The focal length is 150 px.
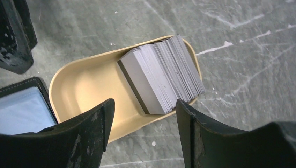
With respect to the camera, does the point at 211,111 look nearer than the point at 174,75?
No

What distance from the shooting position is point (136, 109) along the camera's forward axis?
227 millimetres

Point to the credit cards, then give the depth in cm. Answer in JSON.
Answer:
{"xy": [164, 73], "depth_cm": 18.5}

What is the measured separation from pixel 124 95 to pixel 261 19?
1.088 ft

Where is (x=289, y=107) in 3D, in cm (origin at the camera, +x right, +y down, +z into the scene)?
(32.4, 5.7, 35.1)

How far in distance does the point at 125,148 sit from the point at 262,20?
1.231ft

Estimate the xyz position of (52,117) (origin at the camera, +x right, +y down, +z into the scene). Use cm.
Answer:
(-12.4, 4.3, 18.9)

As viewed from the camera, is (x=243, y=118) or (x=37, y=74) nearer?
(x=37, y=74)

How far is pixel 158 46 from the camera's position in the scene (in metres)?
0.183

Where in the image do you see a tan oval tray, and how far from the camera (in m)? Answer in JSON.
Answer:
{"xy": [84, 87], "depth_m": 0.209}

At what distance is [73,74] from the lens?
8.03 inches

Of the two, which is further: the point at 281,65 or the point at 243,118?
the point at 281,65

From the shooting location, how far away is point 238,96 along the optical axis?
11.83 inches

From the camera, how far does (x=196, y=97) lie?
0.206 meters

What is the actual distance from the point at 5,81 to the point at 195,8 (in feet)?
0.984

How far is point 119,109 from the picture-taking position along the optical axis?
0.221 metres

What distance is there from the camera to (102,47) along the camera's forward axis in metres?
0.217

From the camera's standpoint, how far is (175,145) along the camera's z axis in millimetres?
256

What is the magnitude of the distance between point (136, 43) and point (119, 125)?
0.408 ft
